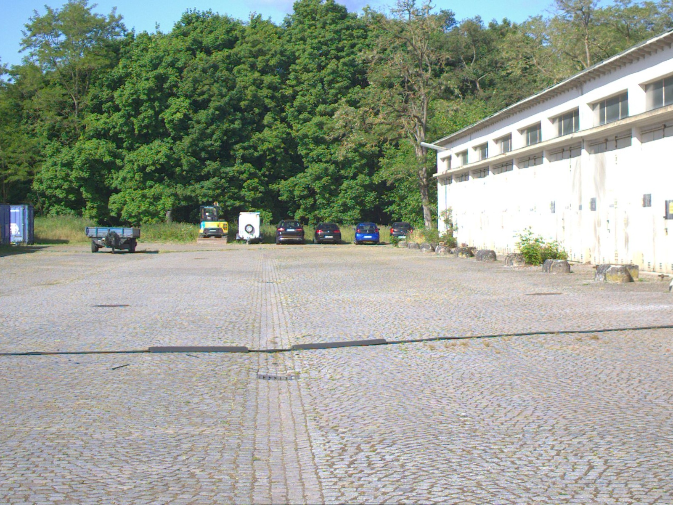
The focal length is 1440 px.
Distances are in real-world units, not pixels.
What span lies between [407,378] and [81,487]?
6.21 m

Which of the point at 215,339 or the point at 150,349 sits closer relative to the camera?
the point at 150,349

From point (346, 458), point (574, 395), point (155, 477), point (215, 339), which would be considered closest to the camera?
point (155, 477)

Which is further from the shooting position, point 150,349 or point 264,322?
point 264,322

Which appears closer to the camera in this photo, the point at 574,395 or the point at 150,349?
the point at 574,395

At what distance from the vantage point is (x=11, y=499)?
8.03m

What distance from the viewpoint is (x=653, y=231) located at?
122ft

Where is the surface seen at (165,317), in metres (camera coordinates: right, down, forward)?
(-2.72, 1.02, 22.90)

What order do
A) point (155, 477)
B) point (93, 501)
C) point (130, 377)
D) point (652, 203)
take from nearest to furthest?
point (93, 501) < point (155, 477) < point (130, 377) < point (652, 203)

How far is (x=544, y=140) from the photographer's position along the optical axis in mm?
50097

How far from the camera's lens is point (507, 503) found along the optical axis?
25.8 feet

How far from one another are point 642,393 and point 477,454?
326 cm

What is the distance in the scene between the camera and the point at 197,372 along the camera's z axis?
591 inches

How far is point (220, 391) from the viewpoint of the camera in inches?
529

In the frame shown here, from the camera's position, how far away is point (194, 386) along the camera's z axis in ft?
45.0

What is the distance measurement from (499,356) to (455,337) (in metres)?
2.50

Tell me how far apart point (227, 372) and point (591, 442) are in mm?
6189

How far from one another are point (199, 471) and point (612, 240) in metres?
34.5

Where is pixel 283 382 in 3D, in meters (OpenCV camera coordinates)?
(-0.53, 1.30, 14.46)

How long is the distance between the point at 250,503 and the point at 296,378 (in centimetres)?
763

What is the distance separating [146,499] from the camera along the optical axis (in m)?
8.11

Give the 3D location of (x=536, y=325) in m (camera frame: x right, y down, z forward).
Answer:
(2.72, 0.98, 19.66)

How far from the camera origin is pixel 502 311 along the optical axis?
2251cm
